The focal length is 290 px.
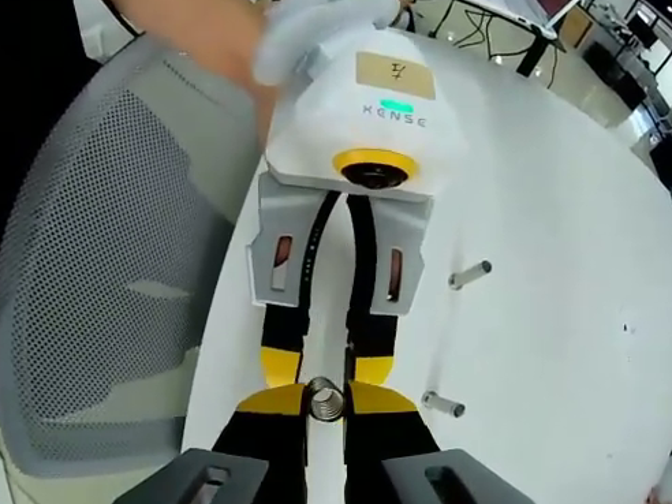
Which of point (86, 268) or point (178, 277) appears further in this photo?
point (178, 277)

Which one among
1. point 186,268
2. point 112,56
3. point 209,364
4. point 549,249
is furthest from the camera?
point 549,249

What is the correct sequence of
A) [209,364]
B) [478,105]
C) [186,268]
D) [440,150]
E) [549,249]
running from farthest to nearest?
[478,105], [549,249], [186,268], [209,364], [440,150]

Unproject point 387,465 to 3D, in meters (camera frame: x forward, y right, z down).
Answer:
(0.052, 0.013, 0.048)

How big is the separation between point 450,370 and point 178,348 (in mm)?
257

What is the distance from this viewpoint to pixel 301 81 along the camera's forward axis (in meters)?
0.079

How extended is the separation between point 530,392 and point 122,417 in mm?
400

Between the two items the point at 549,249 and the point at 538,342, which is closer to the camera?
the point at 538,342

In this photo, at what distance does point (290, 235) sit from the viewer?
132mm

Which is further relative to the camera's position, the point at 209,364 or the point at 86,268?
the point at 209,364

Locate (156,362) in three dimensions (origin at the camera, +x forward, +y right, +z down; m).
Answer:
(0.211, -0.161, 0.100)

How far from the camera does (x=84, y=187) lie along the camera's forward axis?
0.472 feet

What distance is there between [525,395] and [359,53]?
1.088 ft

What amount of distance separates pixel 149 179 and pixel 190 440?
0.232 meters

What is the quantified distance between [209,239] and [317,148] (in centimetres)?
22.4

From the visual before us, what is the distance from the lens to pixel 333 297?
0.252 metres

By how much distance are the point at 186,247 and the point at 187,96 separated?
145 millimetres

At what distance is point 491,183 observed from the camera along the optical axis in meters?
0.314

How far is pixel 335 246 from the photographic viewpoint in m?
0.268

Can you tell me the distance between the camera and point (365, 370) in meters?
0.140

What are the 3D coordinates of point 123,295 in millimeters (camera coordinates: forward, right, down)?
(182, -167, 34)

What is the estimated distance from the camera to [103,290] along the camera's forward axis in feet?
0.537

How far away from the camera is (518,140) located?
35.2 cm
